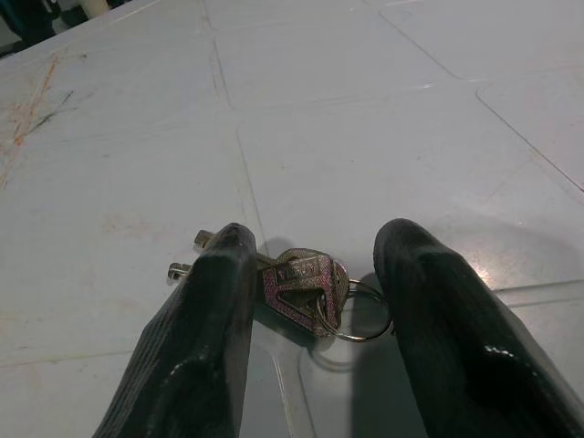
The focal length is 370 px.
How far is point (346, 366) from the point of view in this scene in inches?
3.77

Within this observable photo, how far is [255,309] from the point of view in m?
0.107

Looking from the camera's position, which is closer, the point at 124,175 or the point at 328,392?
the point at 328,392

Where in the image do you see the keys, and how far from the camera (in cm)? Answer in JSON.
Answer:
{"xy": [306, 286], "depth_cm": 10.7}

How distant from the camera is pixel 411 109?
0.576 feet

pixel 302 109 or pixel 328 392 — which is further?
pixel 302 109

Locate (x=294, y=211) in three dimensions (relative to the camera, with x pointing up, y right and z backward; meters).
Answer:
(0.002, 0.002, -0.137)

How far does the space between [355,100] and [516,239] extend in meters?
0.103

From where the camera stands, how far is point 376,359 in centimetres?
9.6

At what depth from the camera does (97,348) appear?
0.108 metres

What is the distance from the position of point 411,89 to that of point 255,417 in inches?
6.58

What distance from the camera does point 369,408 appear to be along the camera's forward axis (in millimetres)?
89

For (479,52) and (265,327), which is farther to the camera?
(479,52)

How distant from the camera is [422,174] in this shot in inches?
5.67

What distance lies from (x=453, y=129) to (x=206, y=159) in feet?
0.365

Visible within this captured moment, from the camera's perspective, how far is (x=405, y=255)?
0.086 m

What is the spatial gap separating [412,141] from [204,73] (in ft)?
0.444

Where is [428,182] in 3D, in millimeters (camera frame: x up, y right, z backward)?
(13, 53, -140)
